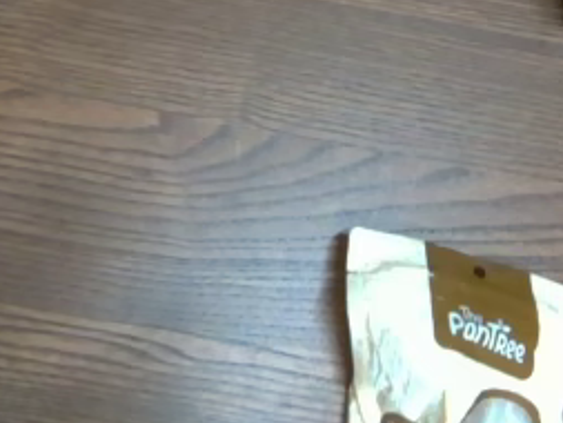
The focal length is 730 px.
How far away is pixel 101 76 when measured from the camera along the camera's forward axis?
407 millimetres

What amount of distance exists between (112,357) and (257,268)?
0.093 meters

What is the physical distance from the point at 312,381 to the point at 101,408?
0.379 feet

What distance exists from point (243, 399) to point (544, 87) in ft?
0.864

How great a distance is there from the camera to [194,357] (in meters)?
0.394

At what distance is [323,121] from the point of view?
1.411 feet

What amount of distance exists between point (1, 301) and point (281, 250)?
0.513ft

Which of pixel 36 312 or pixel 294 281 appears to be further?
pixel 294 281

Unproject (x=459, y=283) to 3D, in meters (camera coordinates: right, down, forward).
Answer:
(0.094, 0.039, 0.402)

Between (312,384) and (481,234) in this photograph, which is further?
(481,234)

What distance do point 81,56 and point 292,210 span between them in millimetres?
151

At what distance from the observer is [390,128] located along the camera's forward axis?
1.435 ft

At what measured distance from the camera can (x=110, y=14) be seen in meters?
0.414

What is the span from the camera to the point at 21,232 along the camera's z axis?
385mm

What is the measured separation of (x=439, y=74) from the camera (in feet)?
1.474

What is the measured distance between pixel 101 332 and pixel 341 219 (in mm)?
150

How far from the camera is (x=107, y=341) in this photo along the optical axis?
385 millimetres

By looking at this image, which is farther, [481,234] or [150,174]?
[481,234]

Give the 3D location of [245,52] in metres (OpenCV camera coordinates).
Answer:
(-0.022, -0.095, 0.427)

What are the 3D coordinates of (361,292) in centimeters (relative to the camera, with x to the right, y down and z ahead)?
(4.1, 4.2, 38.9)

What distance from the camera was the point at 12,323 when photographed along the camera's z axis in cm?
37.6
